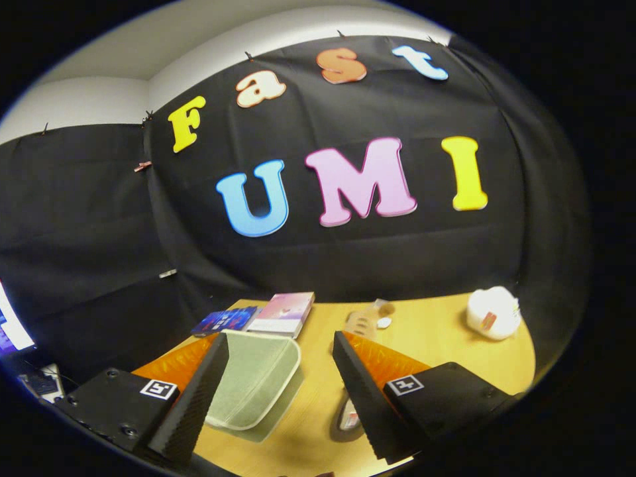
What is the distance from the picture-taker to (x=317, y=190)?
0.80 meters

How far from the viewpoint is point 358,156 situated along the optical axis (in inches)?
28.74

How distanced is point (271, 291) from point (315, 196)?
540 millimetres

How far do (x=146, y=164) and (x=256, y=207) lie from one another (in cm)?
85.5

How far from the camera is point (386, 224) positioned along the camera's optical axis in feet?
2.52

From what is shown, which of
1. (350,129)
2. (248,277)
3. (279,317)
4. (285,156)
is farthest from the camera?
(248,277)

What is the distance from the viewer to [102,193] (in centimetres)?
69.1

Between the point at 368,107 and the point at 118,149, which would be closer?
the point at 368,107

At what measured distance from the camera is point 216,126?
82.9 cm

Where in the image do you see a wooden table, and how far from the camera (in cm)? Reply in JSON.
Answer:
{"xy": [435, 344], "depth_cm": 46.3}

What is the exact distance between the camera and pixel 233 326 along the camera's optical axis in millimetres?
648

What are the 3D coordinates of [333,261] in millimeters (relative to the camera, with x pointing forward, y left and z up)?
(851, -63, -102)

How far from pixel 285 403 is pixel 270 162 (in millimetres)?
906

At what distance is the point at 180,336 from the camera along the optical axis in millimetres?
916

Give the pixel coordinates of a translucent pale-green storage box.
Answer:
[256,381]

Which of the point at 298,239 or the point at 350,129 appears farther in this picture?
the point at 298,239

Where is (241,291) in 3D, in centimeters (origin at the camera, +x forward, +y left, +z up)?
(103.4, 38.7, -31.1)

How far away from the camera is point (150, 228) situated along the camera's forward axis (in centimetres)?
96.1

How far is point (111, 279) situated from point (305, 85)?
4.475 feet
